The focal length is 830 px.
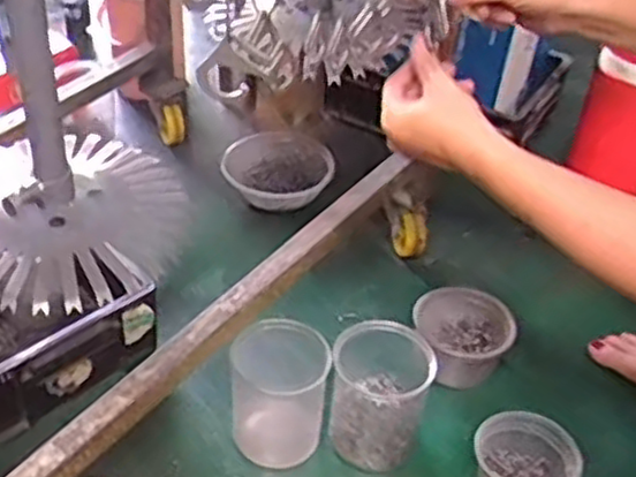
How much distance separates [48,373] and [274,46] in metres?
0.48

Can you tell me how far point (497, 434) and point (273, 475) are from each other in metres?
0.24

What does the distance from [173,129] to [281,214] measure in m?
0.27

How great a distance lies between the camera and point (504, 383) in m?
1.05

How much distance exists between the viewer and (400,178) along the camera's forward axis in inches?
45.18

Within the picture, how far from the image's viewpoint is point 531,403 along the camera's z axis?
1033mm

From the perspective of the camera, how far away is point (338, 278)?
1104 mm

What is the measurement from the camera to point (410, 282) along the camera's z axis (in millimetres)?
1129

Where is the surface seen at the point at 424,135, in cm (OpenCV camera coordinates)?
(8.6, -8.5, 70.9)

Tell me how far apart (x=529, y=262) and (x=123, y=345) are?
0.56 metres

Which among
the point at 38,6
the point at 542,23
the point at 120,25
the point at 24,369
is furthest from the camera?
the point at 120,25

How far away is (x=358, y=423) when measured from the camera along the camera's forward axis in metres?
0.91

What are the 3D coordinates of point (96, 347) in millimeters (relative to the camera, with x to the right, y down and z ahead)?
(-259, 127, 944)

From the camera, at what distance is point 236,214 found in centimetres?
124.6

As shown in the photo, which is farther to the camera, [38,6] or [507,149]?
[507,149]

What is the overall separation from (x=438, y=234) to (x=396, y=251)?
0.206ft

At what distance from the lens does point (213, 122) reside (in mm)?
1389

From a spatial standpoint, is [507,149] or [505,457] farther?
[505,457]

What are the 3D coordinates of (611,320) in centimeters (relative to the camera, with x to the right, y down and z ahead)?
(38.8, 11.2, 117.0)

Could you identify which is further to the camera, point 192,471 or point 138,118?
point 138,118

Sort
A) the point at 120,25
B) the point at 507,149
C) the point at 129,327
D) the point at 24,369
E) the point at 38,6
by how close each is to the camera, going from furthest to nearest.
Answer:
the point at 120,25
the point at 129,327
the point at 24,369
the point at 507,149
the point at 38,6

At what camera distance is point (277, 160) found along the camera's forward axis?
133.1cm

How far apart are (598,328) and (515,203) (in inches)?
22.89
